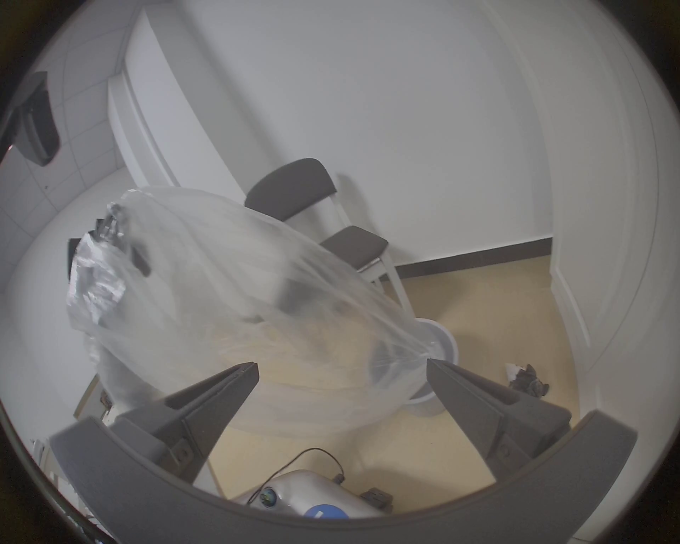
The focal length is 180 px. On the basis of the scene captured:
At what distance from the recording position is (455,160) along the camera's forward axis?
0.553 meters

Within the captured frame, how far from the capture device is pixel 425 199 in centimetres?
70.3

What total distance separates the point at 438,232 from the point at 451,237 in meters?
0.066

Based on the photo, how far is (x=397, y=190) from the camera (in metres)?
0.732

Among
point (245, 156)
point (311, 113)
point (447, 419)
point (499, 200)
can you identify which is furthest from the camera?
point (245, 156)

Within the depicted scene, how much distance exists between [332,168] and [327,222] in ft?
0.977

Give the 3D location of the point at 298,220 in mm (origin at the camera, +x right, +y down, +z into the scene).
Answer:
(-229, -285, 960)

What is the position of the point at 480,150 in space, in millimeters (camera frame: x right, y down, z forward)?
(507, -444, 485)

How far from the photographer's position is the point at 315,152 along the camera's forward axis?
758mm

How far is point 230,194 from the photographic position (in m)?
0.763

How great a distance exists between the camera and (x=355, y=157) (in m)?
0.710

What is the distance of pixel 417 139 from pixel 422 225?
0.371m

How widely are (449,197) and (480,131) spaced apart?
11.26 inches

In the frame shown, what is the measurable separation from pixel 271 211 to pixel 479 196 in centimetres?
85.4

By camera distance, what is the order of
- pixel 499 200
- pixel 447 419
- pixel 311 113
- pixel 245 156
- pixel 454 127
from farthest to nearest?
pixel 245 156, pixel 311 113, pixel 499 200, pixel 454 127, pixel 447 419

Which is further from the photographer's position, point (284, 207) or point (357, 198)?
point (357, 198)

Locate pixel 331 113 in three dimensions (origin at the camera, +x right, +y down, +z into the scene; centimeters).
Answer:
(-3.9, -66.1, 61.2)

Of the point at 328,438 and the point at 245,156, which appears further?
the point at 245,156

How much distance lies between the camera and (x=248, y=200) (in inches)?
27.19

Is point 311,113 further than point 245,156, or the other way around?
point 245,156

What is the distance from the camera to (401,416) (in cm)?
47.1

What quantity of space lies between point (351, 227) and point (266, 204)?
368 mm

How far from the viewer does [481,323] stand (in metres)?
0.561
